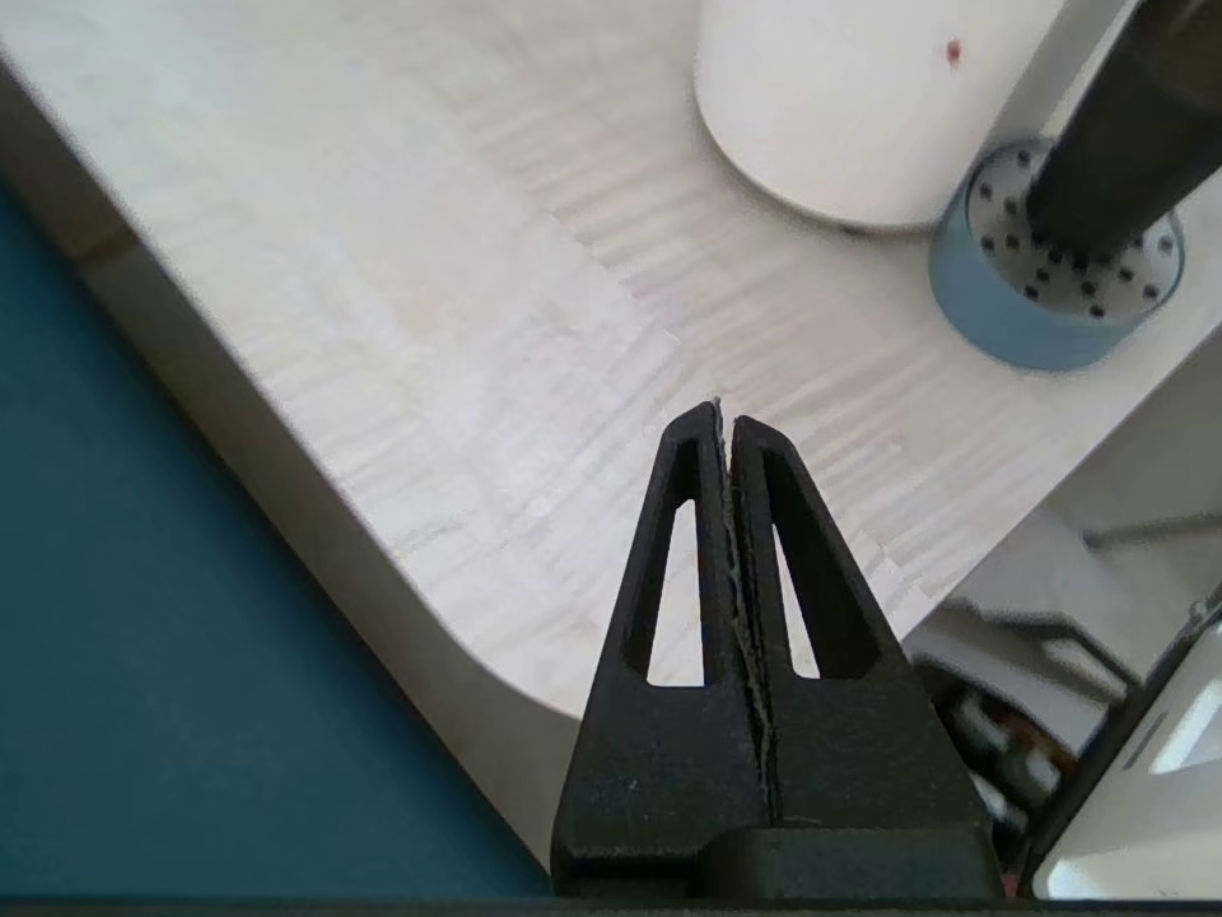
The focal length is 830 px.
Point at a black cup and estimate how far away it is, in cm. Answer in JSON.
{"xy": [1204, 74], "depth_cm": 36.6}
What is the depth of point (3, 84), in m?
1.01
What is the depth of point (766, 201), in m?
0.49
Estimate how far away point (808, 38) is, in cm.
38.7
